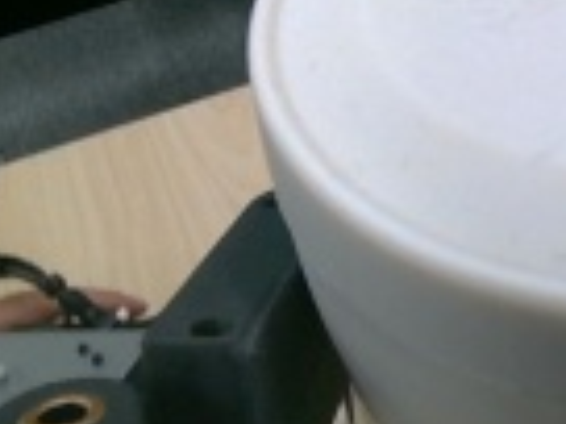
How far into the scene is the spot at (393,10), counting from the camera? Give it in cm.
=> Roughly 6.5 centimeters.
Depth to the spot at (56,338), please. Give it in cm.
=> Roughly 41.0 centimeters.
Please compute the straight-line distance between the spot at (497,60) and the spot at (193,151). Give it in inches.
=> Roughly 24.2 inches.
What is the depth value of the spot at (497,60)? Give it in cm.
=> Roughly 6.0 centimeters.
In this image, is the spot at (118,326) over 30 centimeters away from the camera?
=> Yes.
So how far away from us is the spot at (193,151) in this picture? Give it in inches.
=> Roughly 26.4 inches.
